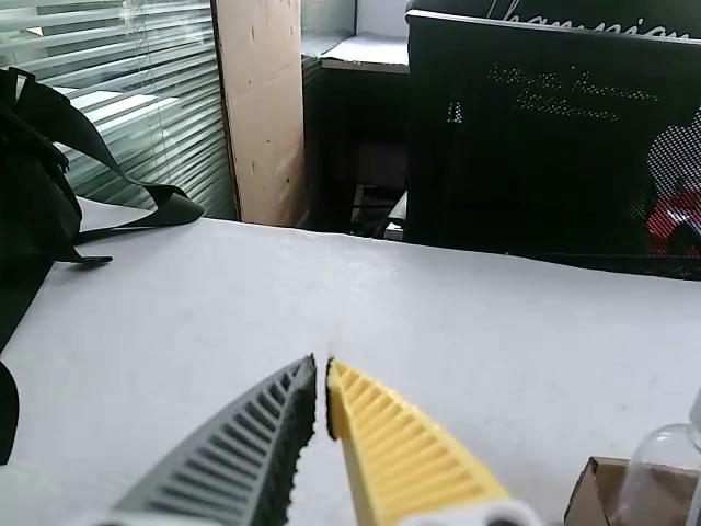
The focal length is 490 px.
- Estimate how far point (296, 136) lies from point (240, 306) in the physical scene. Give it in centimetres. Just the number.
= 110.4
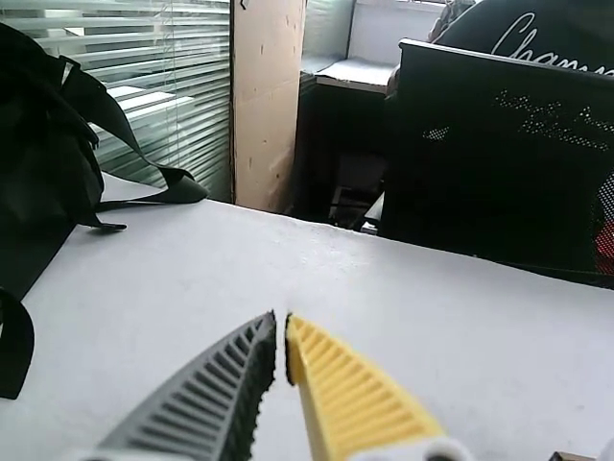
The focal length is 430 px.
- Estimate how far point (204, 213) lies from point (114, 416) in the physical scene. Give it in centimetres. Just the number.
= 27.7
